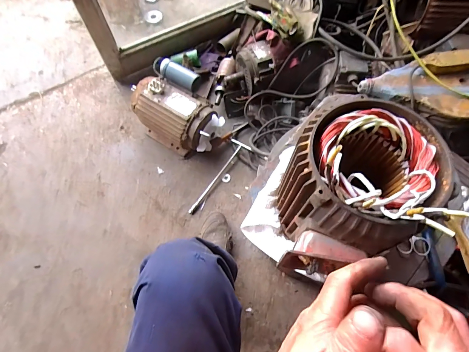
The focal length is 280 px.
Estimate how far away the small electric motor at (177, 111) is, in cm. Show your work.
Edge pixels: (134, 90), (215, 132)
Real size ≈ 29.6 cm
Size in the image = √((215 − 134)² + (132 − 90)²) = 91 px
Distance = focal length × real size ÷ size in the image = 280 × 29.6 ÷ 91 = 91.1 cm
